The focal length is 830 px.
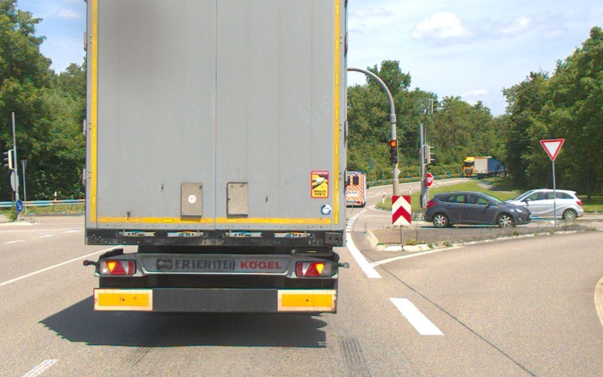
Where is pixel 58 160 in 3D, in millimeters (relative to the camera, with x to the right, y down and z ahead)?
(-17686, -1978, 59967)

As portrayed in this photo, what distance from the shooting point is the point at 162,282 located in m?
8.87

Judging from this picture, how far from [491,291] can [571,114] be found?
147 feet

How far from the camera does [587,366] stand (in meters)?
7.39

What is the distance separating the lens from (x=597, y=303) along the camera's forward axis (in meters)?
11.6

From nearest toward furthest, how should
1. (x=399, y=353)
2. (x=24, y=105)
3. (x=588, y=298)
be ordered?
1. (x=399, y=353)
2. (x=588, y=298)
3. (x=24, y=105)

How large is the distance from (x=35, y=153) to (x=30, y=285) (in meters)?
45.7

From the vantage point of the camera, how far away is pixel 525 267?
17.1 meters

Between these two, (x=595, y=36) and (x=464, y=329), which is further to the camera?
(x=595, y=36)

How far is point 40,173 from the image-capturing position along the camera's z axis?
59.1 metres

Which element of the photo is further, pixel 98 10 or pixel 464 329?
pixel 464 329

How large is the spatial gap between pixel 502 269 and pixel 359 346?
29.7ft

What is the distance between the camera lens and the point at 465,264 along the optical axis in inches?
692

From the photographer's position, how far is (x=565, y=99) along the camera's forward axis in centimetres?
6556

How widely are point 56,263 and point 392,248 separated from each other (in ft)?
28.0

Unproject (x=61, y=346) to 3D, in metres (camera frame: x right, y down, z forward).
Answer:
(-2.37, 1.48, 8.11)

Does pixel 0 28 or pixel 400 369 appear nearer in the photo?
pixel 400 369

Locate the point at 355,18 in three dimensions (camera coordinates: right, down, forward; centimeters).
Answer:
(51, -154, 794)

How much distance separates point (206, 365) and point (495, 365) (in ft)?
8.43

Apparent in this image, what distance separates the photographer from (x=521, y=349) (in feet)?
26.7

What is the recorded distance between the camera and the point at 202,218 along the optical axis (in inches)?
313

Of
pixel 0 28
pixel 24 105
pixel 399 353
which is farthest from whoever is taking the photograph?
pixel 0 28

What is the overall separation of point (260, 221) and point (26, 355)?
2533 mm
